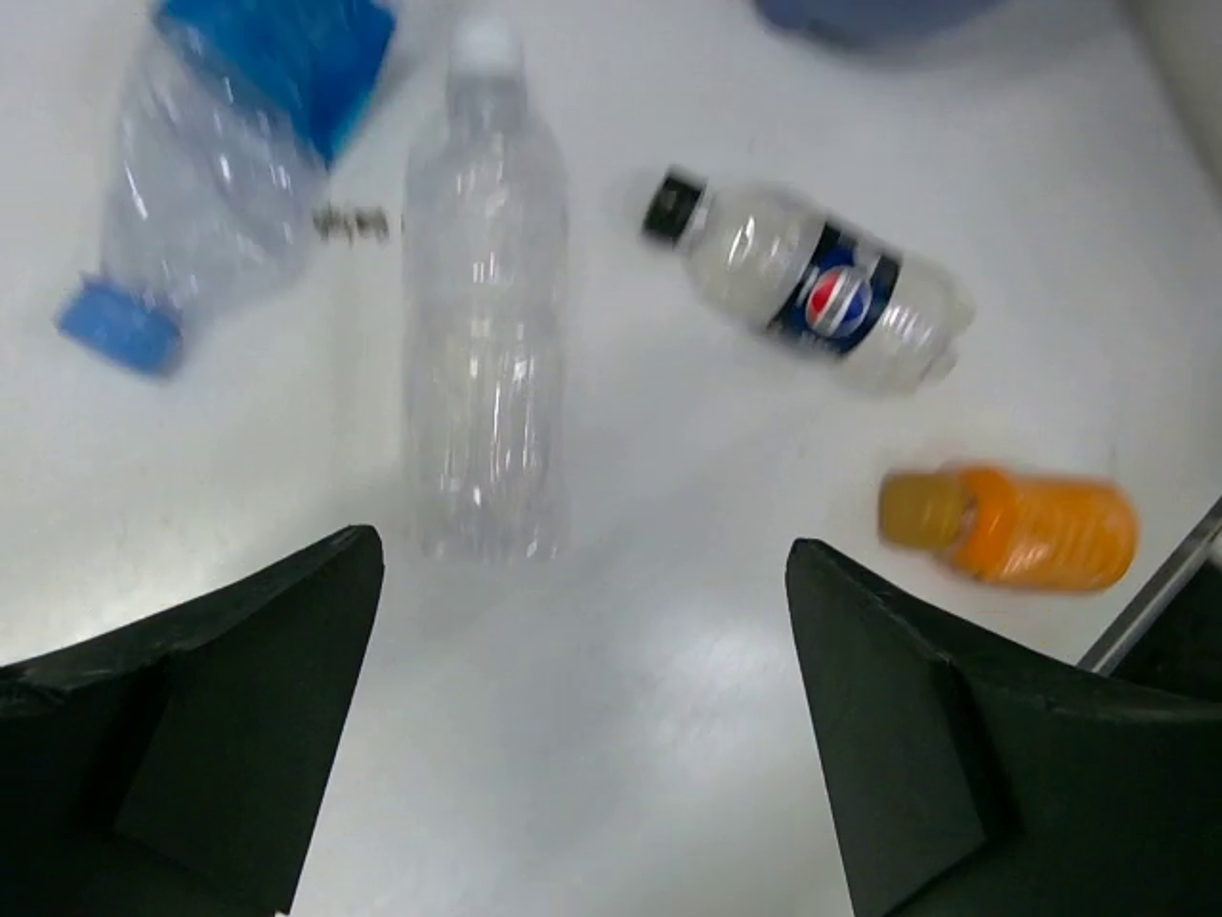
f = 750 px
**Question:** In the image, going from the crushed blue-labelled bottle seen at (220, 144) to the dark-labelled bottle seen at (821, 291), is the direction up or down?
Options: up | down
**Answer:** down

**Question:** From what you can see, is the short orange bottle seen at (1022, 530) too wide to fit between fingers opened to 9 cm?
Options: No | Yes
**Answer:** No

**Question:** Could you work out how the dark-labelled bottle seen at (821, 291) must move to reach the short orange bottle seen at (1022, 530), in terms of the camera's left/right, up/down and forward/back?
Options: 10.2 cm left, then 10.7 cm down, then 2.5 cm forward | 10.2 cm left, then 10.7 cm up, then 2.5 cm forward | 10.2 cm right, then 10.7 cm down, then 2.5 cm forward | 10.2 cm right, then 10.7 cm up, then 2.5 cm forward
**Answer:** 10.2 cm right, then 10.7 cm down, then 2.5 cm forward

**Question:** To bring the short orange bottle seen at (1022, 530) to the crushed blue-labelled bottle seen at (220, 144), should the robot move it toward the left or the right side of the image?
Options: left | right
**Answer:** left

